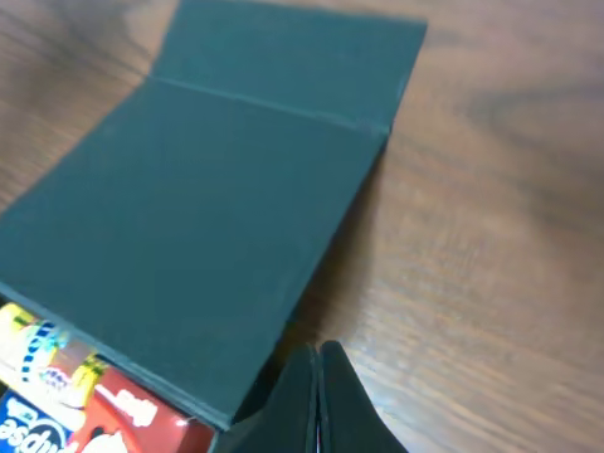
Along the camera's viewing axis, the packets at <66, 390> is 21 cm out.
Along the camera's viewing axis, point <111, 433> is 19 cm out.
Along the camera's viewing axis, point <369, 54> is 26 cm out.
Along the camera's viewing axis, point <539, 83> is 23 cm out.
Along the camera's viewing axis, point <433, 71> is 25 cm out.
